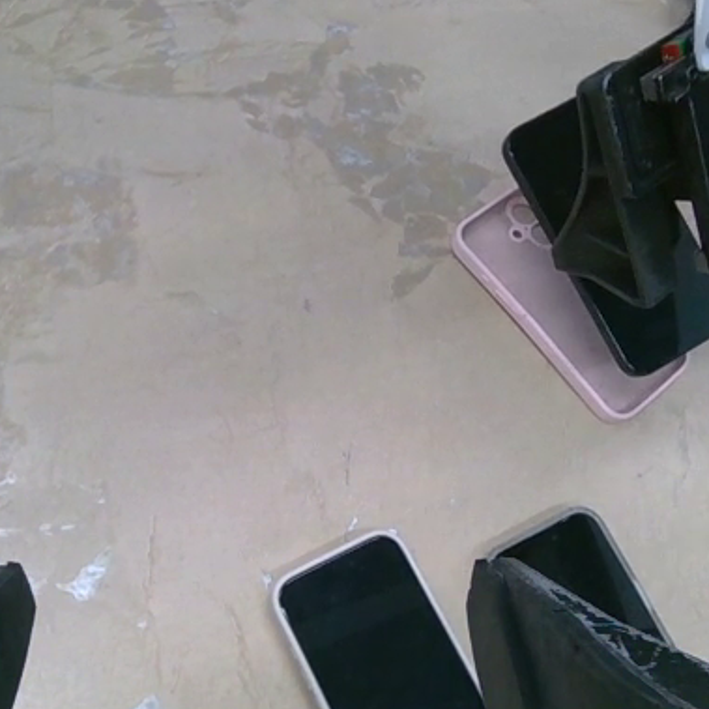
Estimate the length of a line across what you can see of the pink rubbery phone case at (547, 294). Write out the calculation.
Physical span ≈ 15.6 cm
Endpoints: (469, 217), (654, 400)
Apparent span = √((654 − 469)² + (400 − 217)²) = 260 px
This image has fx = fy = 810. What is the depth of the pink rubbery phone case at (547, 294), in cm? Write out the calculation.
Depth = focal length × physical span ÷ apparent span = 810 × 15.6 ÷ 260 = 48.6 cm
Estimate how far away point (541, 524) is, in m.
0.429
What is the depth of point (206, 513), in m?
0.408
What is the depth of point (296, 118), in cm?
49.7
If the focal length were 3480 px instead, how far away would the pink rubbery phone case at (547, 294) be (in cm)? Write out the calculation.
Depth = focal length × physical span ÷ apparent span = 3480 × 15.6 ÷ 260 = 208.8 cm
